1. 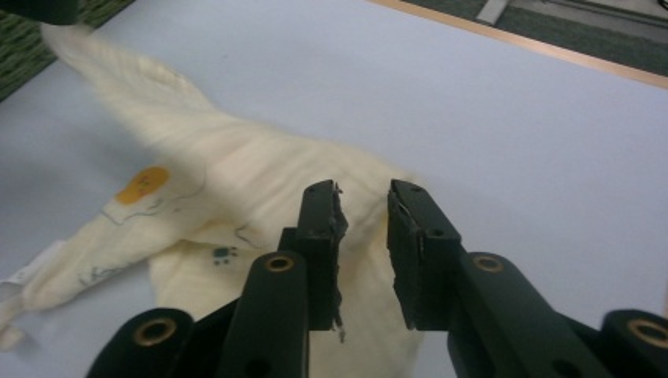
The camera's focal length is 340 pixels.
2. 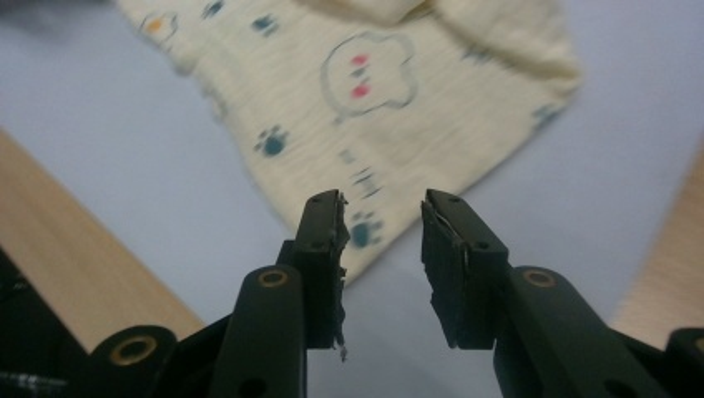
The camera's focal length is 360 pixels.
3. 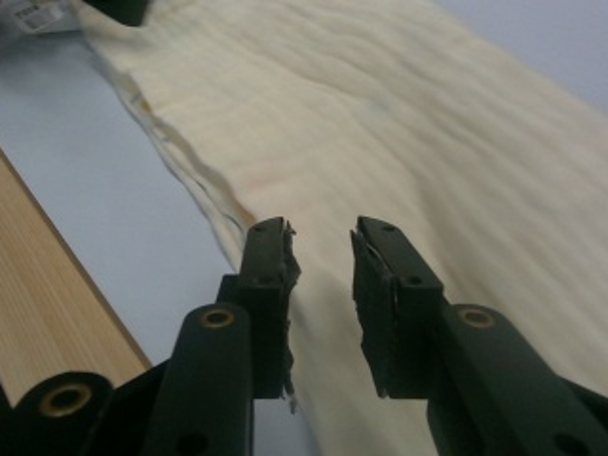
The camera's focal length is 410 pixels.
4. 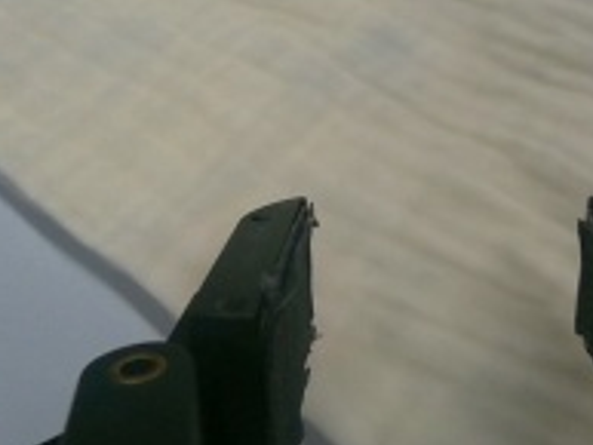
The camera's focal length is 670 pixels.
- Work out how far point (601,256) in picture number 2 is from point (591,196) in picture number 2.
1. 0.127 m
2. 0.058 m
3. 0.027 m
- 3
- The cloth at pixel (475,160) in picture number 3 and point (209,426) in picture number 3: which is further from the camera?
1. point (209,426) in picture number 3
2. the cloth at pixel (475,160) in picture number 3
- 2
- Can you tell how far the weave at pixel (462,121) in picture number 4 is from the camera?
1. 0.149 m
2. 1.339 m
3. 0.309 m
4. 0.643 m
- 1
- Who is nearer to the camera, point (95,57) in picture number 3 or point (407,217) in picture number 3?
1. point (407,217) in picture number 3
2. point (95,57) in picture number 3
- 1
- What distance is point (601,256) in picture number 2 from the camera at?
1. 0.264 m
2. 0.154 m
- 2
